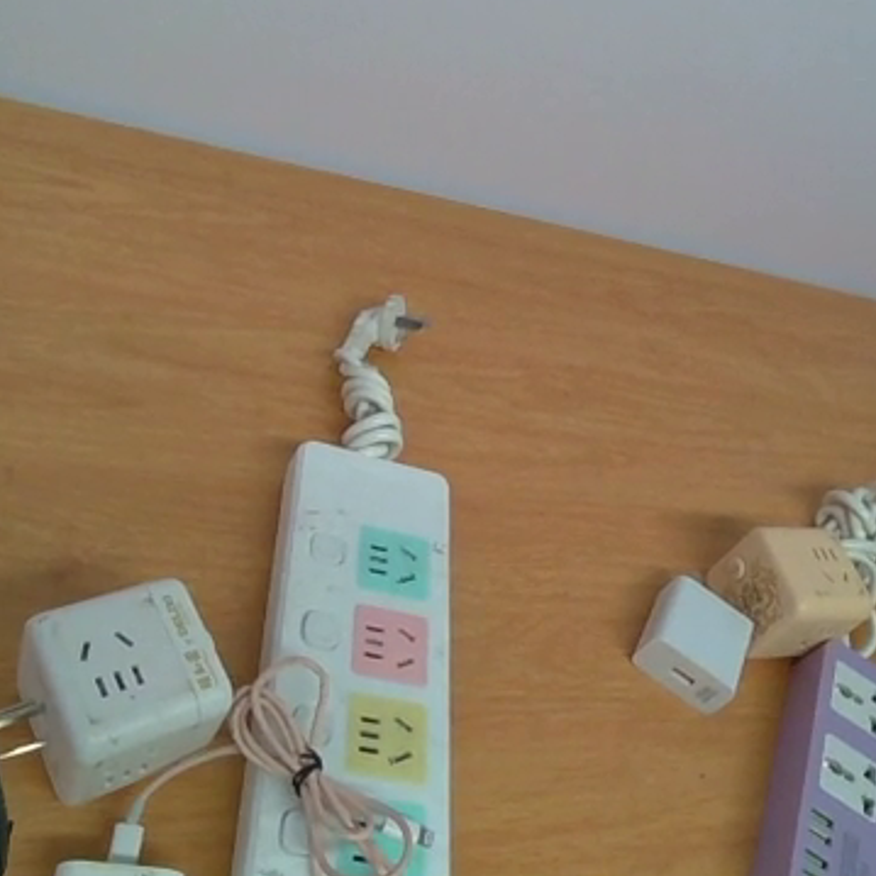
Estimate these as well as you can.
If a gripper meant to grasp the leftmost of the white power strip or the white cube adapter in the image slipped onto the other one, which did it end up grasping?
the white power strip
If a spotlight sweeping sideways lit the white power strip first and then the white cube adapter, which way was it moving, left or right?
left
